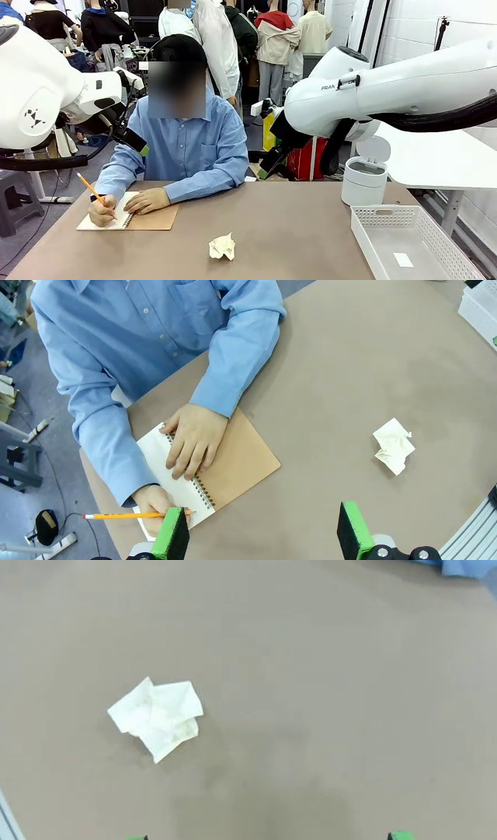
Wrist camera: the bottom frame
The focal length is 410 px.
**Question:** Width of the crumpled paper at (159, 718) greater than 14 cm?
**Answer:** no

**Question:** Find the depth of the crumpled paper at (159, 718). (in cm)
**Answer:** 36.9

